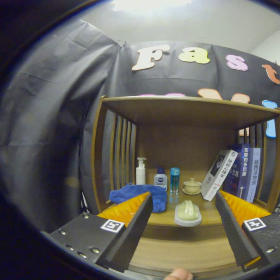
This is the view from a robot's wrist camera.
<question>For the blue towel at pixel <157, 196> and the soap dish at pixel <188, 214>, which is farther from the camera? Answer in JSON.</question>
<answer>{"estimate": "blue towel"}</answer>
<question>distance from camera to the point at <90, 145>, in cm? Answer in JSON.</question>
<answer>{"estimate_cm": 73.2}</answer>
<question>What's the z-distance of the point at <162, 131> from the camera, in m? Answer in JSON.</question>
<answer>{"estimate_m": 0.635}</answer>
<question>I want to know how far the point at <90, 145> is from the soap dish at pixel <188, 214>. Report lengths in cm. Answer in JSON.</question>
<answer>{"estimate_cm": 65.5}</answer>
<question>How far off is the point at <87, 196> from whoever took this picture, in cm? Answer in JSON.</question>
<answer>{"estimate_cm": 71.3}</answer>
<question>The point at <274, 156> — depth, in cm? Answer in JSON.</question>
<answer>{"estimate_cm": 46.0}</answer>
